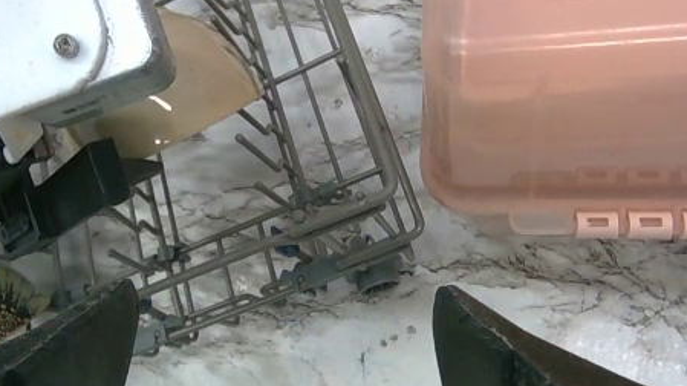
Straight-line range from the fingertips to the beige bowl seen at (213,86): 17 centimeters.
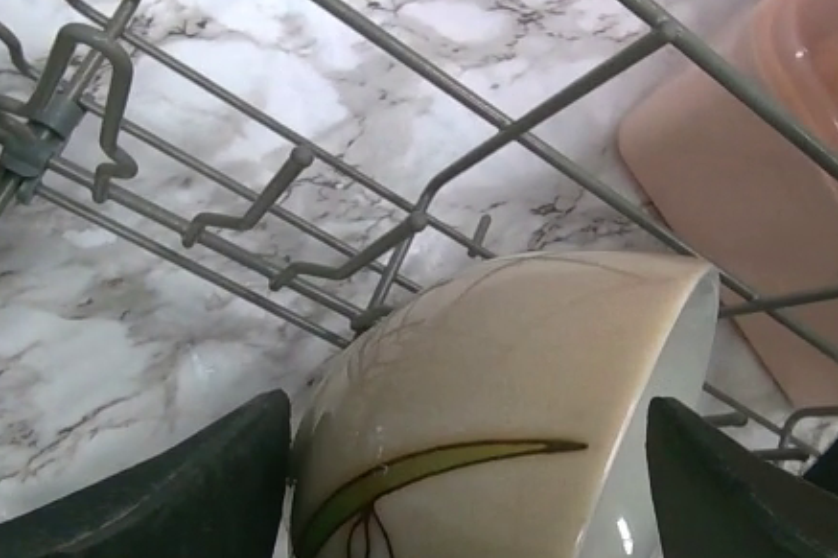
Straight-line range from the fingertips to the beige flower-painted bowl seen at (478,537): 5 centimeters.
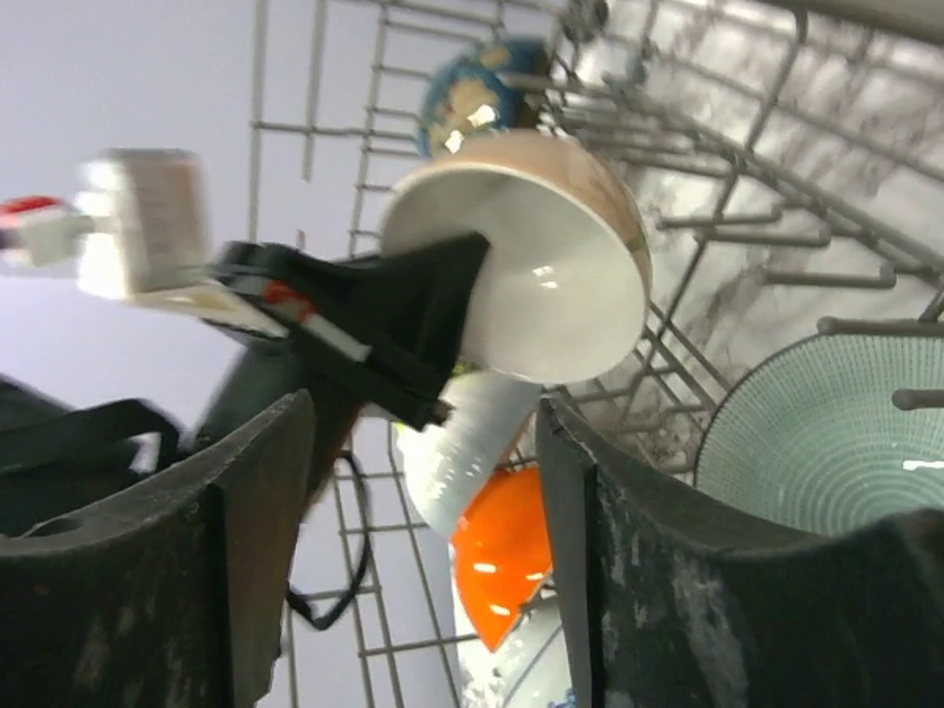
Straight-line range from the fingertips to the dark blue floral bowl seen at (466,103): 27 centimeters.
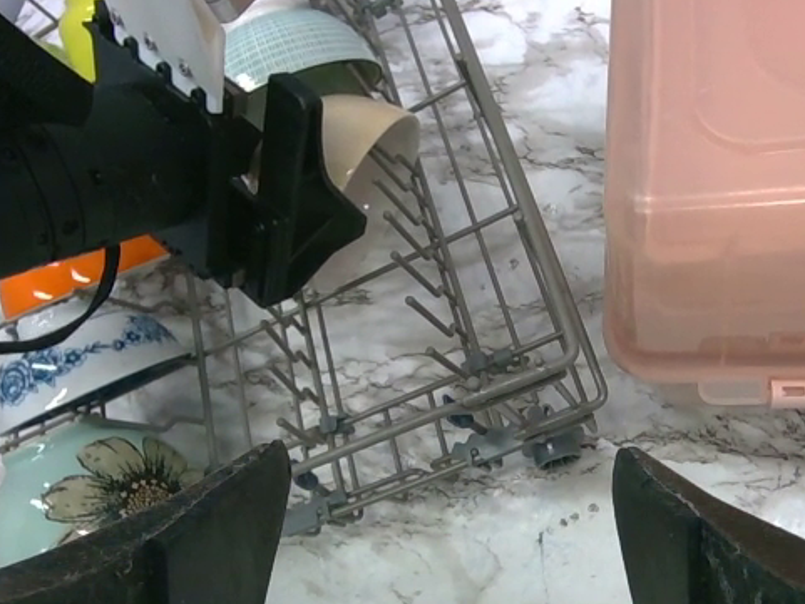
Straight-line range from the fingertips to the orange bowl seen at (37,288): 36 centimeters.
